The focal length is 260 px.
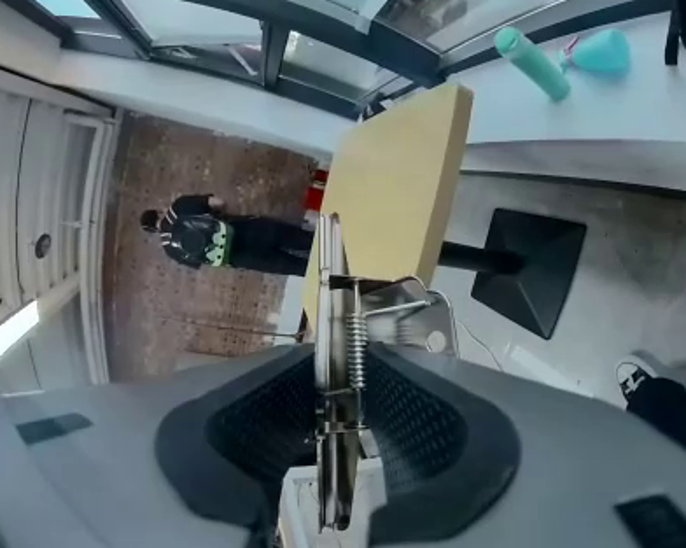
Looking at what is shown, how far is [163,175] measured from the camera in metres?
2.296

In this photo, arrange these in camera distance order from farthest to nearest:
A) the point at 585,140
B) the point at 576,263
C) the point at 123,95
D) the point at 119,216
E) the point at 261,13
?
the point at 119,216 → the point at 123,95 → the point at 576,263 → the point at 261,13 → the point at 585,140

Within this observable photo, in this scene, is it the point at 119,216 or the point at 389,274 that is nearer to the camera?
the point at 389,274

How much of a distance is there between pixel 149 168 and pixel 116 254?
106.2cm

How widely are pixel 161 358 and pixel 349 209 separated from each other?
3.631 metres

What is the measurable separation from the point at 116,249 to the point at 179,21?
2.521m

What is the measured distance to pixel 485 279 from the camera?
41.84 inches

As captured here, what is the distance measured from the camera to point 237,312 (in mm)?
3142

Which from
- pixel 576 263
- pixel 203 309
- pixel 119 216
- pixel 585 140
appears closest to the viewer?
pixel 585 140

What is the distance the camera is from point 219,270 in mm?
2879

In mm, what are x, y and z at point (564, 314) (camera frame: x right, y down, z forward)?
(735, 169, 756)

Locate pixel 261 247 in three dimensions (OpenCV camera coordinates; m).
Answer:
(-0.555, -0.168, 1.764)

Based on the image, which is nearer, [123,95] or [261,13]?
[261,13]

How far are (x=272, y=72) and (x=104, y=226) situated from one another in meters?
2.535

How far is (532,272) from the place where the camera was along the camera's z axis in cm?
86.0

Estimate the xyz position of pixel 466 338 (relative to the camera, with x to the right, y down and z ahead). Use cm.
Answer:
(54.3, 30.3, 114.2)

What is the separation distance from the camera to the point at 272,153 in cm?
251.7

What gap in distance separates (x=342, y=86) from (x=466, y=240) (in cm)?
129.7

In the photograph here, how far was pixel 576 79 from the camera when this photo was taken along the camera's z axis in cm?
38.1

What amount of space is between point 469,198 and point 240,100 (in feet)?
4.952

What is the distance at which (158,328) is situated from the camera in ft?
9.627

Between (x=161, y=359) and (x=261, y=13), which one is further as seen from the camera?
(x=161, y=359)

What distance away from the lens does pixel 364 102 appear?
57.95 inches
